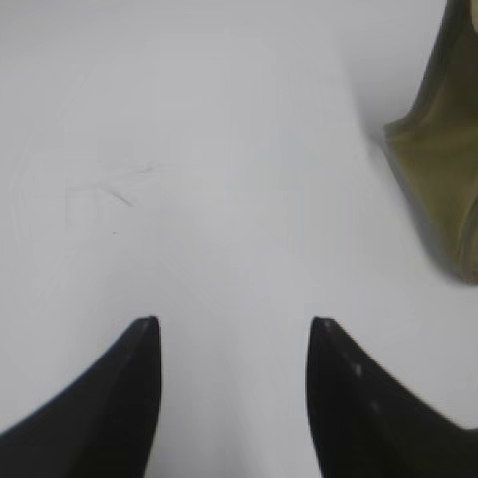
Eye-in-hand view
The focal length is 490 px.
**Question:** How far off is the yellow bag at (473, 169) from the hand's fingertips, in m? A rough figure will do.
**Answer:** 0.29

